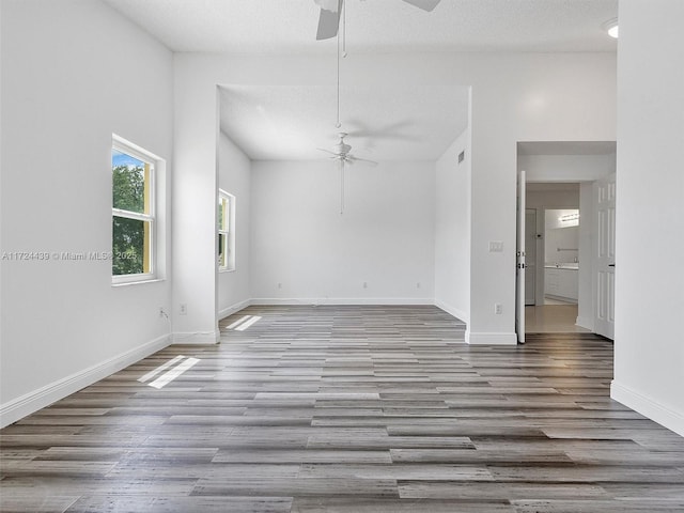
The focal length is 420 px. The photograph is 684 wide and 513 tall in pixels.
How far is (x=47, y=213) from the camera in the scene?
2871 millimetres

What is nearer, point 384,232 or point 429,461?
point 429,461

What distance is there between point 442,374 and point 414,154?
554 cm

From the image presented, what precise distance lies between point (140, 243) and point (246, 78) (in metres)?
2.23

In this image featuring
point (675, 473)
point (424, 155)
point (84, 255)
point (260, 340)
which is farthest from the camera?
point (424, 155)

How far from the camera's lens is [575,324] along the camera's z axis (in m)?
6.49

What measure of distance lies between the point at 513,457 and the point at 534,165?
440 cm

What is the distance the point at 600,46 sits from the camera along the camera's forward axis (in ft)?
15.4

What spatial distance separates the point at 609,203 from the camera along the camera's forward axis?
5309 millimetres

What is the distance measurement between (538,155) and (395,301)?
14.2ft

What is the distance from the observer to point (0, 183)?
2467mm

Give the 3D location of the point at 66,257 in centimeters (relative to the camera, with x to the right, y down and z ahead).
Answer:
(-201, 0, 307)

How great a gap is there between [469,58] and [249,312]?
5340 millimetres

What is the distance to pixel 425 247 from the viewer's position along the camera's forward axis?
29.2ft

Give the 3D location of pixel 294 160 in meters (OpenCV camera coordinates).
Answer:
(-1.00, -2.01, 8.84)

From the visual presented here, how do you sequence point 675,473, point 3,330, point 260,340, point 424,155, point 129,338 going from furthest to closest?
1. point 424,155
2. point 260,340
3. point 129,338
4. point 3,330
5. point 675,473

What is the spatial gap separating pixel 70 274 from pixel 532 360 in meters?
4.12

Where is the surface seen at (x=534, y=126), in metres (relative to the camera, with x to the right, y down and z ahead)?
(2.25, -1.51, 4.91)

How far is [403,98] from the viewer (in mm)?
5297

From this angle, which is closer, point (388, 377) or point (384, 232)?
point (388, 377)

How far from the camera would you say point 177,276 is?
191 inches

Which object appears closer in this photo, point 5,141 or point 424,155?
point 5,141

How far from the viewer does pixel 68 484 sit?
1.87 metres
